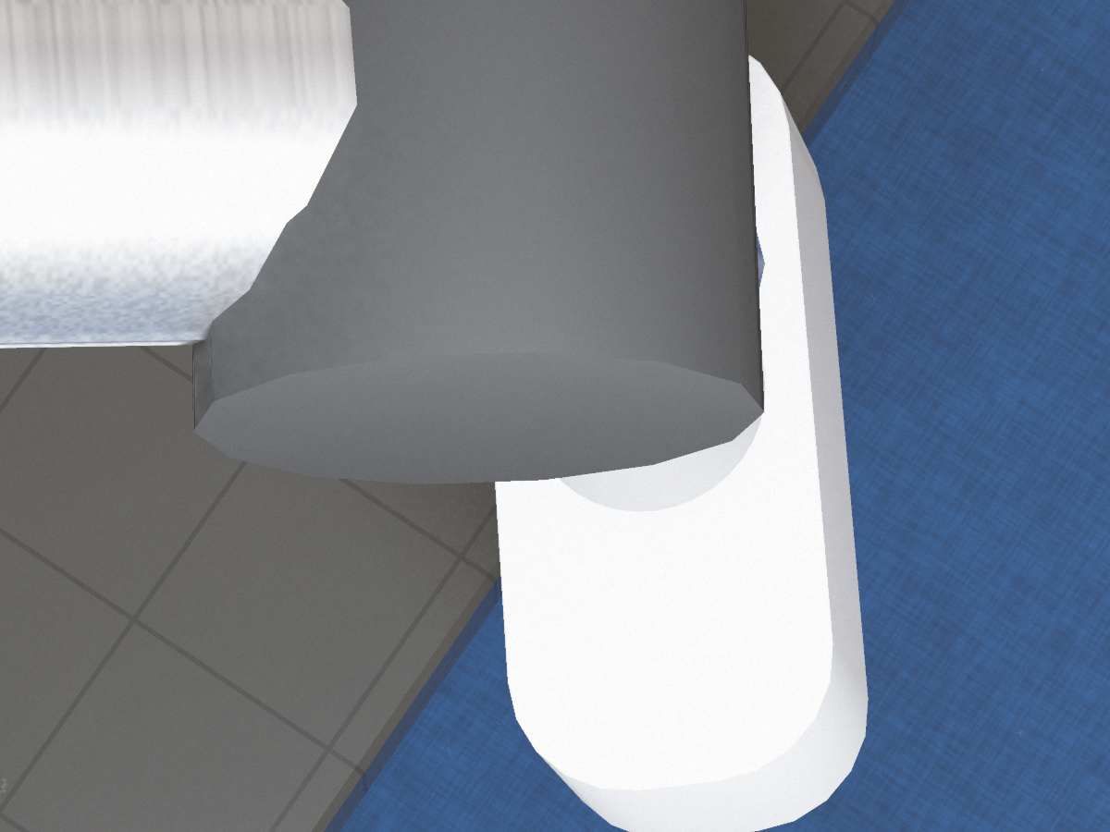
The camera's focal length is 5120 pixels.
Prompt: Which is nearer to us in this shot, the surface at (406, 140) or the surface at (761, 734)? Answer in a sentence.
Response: Weighing the surface at (406, 140) against the surface at (761, 734) for camera distance, the nearer is the surface at (406, 140).

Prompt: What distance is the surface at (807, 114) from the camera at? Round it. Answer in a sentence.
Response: Measured from the camera, the surface at (807, 114) is 45 in away.

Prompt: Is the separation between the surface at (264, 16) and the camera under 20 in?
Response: no

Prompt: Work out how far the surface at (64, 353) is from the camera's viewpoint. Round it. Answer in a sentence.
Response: Looking through the camera, the surface at (64, 353) is about 44 in away.

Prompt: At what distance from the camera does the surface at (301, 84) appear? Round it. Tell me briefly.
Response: The depth of the surface at (301, 84) is 28 in.

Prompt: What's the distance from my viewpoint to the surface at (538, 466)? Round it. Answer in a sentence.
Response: From the look of it, the surface at (538, 466) is 30 in from the camera.

